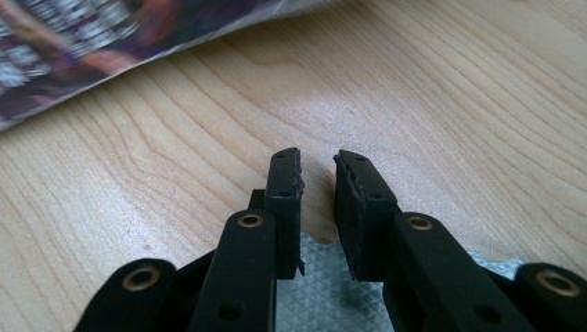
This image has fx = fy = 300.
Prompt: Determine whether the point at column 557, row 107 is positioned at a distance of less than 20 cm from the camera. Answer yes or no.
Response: Yes

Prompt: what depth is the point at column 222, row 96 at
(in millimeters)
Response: 120

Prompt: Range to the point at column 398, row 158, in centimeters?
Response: 11.6

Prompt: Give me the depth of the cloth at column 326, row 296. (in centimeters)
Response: 10.0

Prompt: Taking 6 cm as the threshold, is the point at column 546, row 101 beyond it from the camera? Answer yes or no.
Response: Yes

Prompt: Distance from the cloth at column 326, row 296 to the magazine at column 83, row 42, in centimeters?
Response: 13.4

